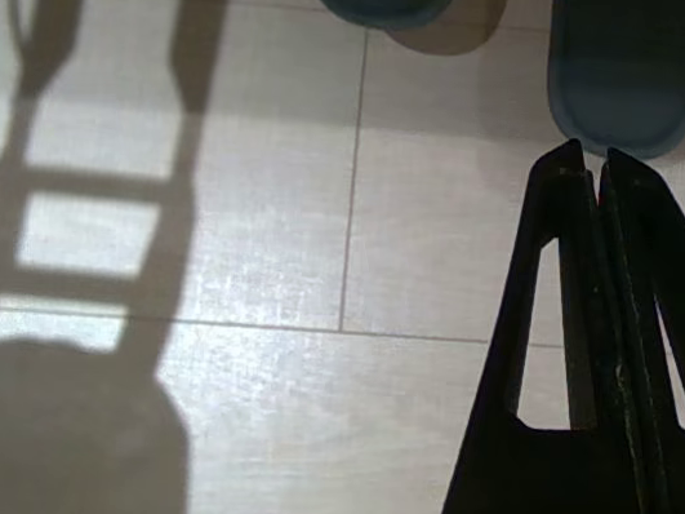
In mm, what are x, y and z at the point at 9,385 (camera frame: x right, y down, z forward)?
(-190, 74, 549)

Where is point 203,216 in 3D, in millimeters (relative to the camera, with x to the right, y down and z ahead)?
(-81, -26, 534)

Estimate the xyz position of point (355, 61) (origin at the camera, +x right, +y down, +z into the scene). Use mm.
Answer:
(9, -122, 522)

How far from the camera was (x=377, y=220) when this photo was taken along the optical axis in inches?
20.44

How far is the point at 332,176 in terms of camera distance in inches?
20.61

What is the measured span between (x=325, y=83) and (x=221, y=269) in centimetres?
13.0

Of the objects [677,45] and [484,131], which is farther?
[484,131]

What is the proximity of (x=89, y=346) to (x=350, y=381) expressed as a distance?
0.155m

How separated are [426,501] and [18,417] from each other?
0.244 metres

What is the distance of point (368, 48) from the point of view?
1.708 feet

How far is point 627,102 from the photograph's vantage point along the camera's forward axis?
0.393 metres

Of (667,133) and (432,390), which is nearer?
(667,133)

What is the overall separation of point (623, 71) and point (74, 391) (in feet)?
1.214

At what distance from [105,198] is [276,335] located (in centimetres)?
13.2

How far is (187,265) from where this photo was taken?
53.5cm

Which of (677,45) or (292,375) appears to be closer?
(677,45)

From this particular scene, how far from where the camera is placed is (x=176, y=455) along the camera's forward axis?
0.535 metres

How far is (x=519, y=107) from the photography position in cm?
50.7

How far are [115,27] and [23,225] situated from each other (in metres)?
0.131

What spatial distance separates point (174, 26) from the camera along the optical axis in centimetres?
53.8

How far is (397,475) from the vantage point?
51.6cm
